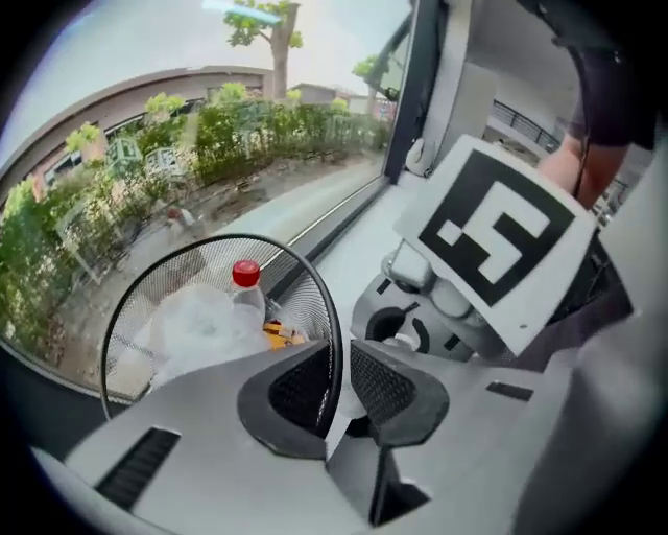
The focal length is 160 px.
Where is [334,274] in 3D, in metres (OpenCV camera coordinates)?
(-0.010, 0.024, 0.453)

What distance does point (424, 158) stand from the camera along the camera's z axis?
117.2 centimetres

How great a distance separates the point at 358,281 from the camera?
0.444 metres

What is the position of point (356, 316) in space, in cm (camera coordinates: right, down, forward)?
(1.8, 4.9, 15.1)

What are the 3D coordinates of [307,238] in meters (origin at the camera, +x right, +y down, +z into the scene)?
(-0.091, -0.082, 0.463)

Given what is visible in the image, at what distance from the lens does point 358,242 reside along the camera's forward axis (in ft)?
1.800

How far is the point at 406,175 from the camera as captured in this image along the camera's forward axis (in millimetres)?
1239

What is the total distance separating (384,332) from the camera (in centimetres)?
14.5

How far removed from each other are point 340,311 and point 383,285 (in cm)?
26.8

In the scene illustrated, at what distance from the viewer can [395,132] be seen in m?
0.741

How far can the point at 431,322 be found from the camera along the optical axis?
3.91 inches

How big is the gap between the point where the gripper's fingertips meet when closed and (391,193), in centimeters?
95.9

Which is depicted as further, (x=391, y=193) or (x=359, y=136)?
(x=391, y=193)

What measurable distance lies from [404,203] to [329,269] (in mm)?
634

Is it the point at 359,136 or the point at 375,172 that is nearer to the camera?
the point at 359,136

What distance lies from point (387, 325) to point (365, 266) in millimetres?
347

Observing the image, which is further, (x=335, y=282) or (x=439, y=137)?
(x=439, y=137)

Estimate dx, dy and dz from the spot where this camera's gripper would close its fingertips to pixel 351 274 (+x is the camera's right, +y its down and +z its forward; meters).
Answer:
(0.031, -0.029, 0.348)

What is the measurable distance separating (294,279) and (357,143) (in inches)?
26.32

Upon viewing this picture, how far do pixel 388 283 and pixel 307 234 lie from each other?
39.1cm

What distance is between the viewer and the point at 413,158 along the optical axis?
1.223 m

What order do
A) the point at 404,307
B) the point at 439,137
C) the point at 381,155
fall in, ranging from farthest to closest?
1. the point at 439,137
2. the point at 381,155
3. the point at 404,307

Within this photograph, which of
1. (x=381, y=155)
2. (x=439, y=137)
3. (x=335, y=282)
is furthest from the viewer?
(x=439, y=137)

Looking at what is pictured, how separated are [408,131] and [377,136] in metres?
0.232

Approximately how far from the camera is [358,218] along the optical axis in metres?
0.650
